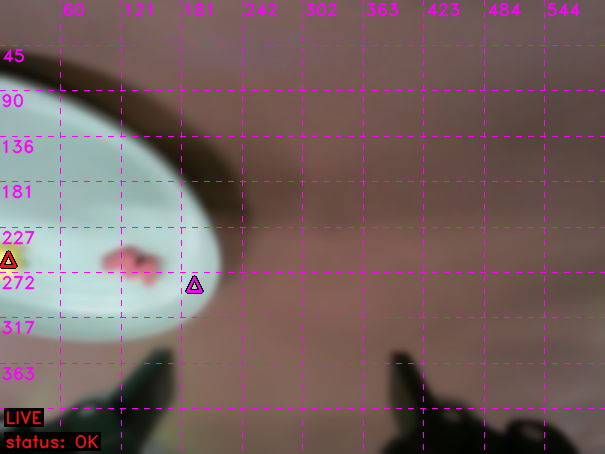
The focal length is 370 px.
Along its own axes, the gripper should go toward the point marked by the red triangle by 17.6cm to the left and 3.8cm up.
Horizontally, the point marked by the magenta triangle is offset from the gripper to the left.
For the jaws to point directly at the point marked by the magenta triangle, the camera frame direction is up.
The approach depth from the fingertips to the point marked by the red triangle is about 6.7cm.
